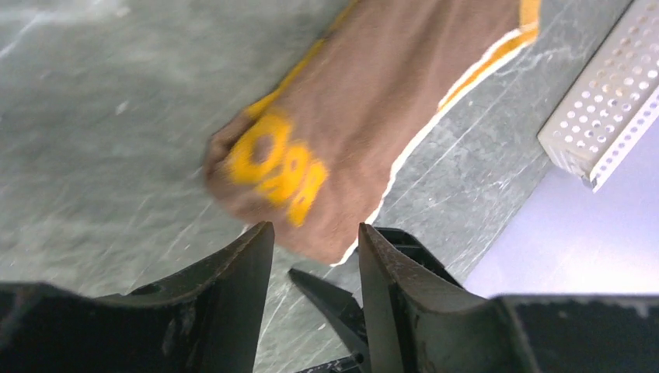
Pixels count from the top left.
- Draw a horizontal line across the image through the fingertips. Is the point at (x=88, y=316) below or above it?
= below
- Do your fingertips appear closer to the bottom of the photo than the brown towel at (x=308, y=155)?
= yes
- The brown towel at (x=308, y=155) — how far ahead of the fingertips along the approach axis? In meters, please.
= 0.051
